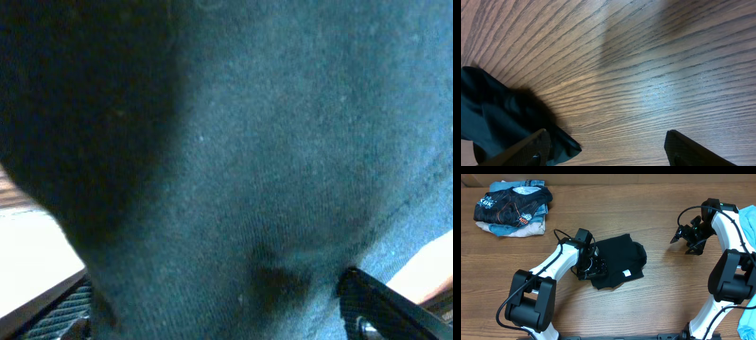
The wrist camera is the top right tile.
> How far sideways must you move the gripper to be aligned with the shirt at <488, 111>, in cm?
15.7 cm to the left.
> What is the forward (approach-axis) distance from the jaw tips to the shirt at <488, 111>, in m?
Roughly 0.089 m.
